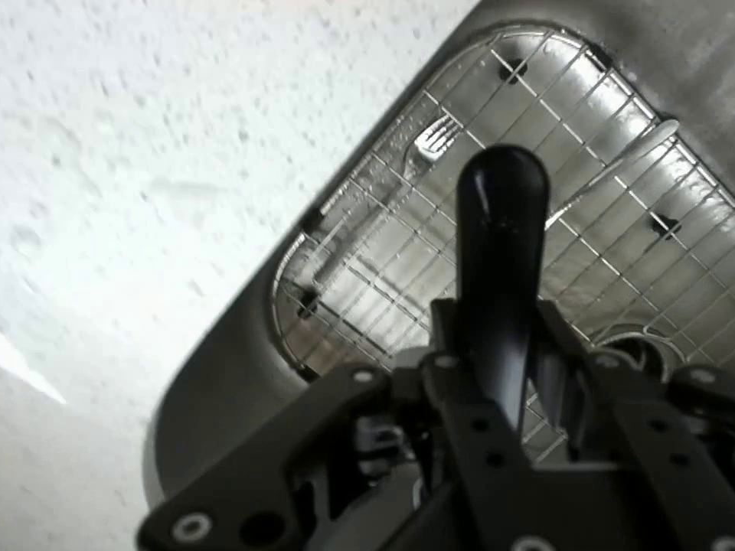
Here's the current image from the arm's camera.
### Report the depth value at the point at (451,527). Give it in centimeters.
It's about 8.3cm away.

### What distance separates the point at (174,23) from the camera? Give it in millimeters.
210mm.

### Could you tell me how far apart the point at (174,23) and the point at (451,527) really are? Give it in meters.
I'd say 0.200m.

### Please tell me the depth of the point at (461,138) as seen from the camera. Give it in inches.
Maybe 17.3in.

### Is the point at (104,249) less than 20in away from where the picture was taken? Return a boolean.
true

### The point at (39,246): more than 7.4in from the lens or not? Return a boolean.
true

